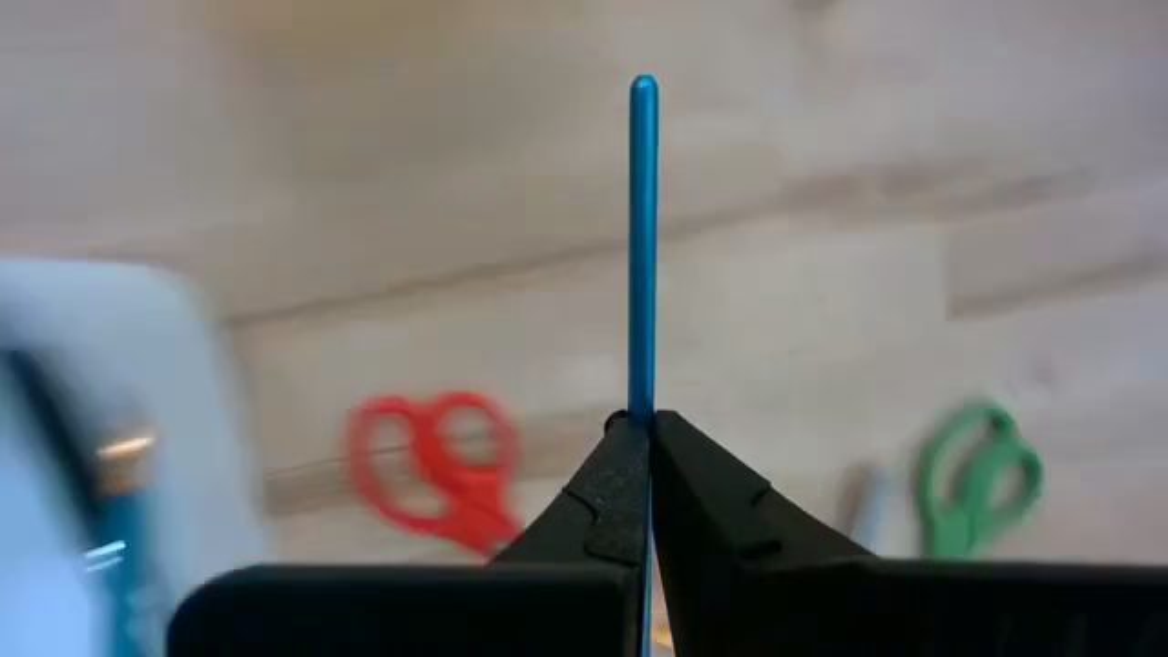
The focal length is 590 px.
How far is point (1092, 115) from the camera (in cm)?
22.8
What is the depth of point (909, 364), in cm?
23.7
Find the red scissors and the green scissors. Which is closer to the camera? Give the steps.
Red scissors: at (477, 522), depth ~ 21.9 cm
Green scissors: at (962, 517), depth ~ 24.8 cm
Compare the depths: 21.9 < 24.8
Answer: red scissors
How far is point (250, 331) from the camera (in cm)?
20.0
